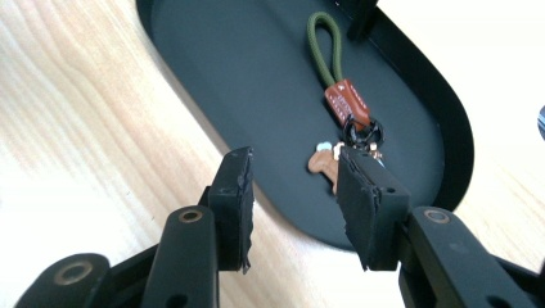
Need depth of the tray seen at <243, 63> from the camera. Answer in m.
About 0.230 m.
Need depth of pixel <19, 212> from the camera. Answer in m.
About 0.199 m.
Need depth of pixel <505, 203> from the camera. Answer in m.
About 0.212 m.
